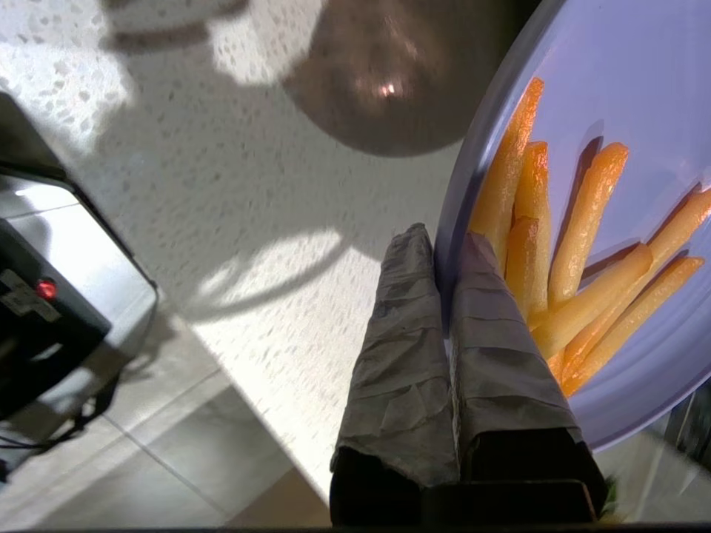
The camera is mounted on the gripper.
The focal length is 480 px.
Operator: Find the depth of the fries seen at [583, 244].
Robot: 6.3 inches
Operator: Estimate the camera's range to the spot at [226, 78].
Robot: 7.6 inches
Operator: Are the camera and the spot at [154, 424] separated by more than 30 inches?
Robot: yes
